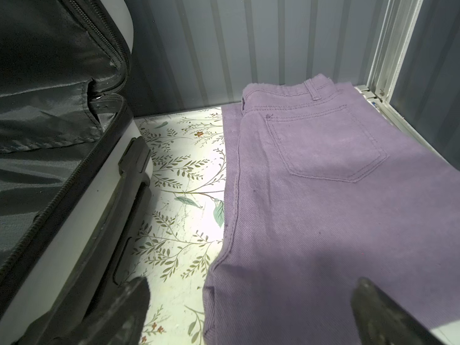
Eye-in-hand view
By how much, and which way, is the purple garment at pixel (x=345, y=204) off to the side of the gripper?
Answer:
Right: 9.7 centimeters
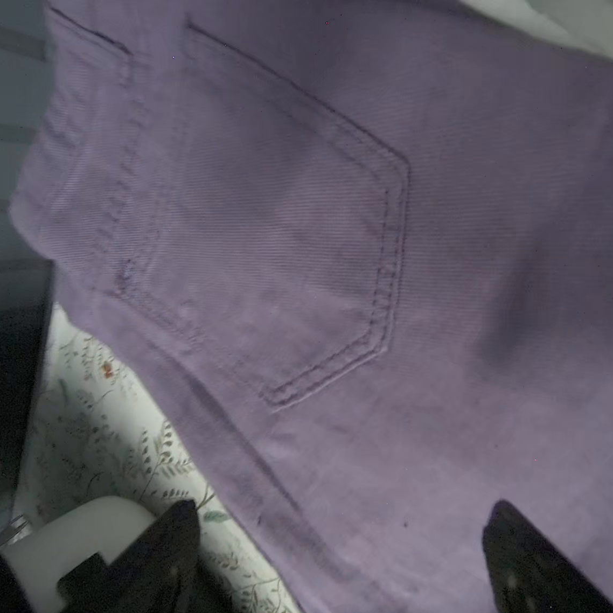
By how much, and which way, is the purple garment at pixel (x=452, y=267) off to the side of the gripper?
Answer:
Right: 3.7 centimeters
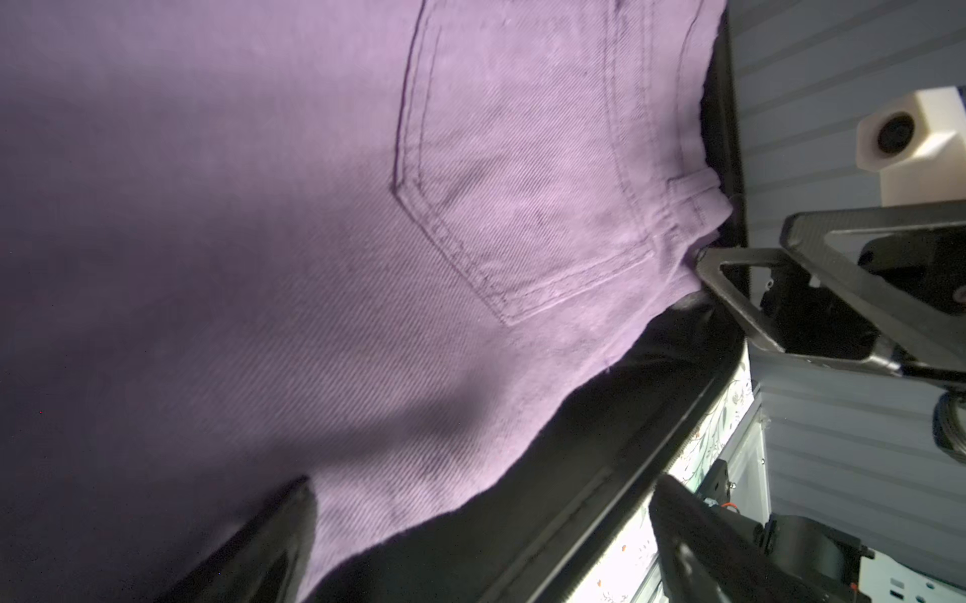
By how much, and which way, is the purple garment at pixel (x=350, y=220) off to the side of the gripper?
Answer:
Left: 3.9 centimeters
